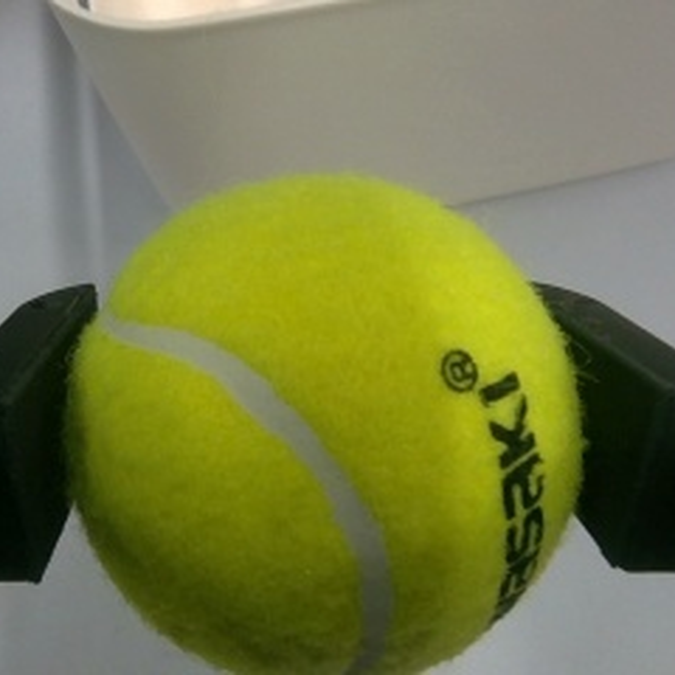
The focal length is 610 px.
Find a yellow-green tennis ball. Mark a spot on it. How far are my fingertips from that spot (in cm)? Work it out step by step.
Where the fingertips would meet: pixel (308, 384), depth ≈ 11.2 cm
Yellow-green tennis ball: pixel (324, 409), depth ≈ 6.4 cm
Forward = object depth - fingertip depth = 6.4 - 11.2 = -4.8 cm
Right of the fingertips ≈ -0.2 cm
Down from the fingertips ≈ -0.1 cm
Distance = √(forward² + right² + down²) = √((-4.8)² + (-0.2)² + (-0.1)²) = 4.8 cm
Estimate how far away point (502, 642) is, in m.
0.22
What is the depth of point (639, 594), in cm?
22.2
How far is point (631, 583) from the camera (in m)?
0.22
